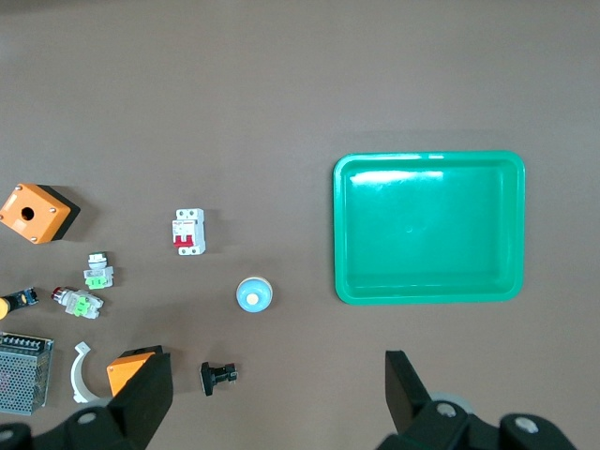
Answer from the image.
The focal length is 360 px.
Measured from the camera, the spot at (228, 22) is 62.6 centimeters away.
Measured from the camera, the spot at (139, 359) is 61.3 centimeters away.
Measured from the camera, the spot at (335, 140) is 64.3 centimeters away.
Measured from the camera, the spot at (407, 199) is 65.1 centimeters away.
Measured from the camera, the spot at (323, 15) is 62.6 centimeters away.
